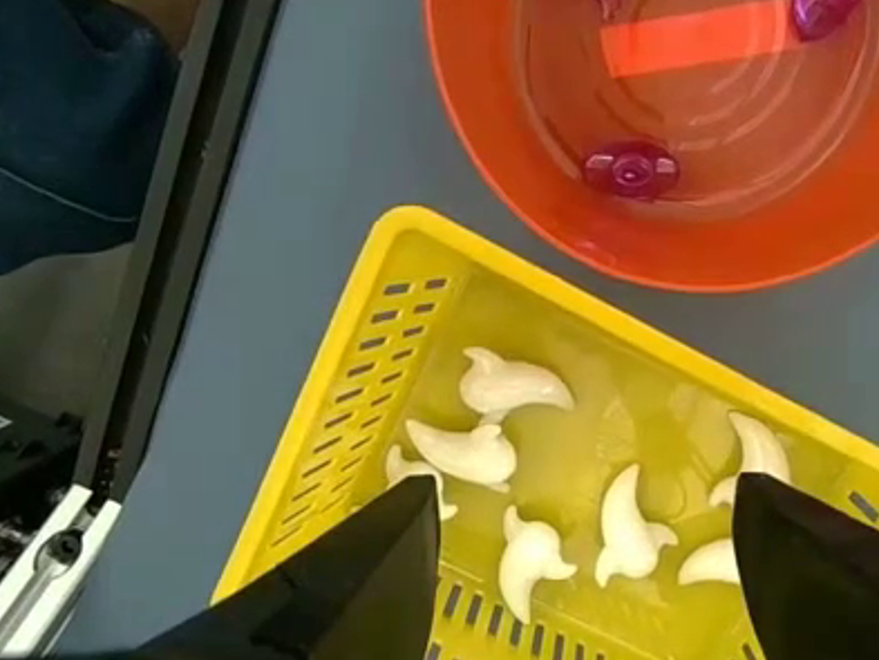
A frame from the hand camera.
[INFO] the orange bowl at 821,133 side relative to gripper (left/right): right
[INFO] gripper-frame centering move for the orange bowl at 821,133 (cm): right by 6.4 and up by 5.2
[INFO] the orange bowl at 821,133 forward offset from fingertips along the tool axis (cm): 9.7
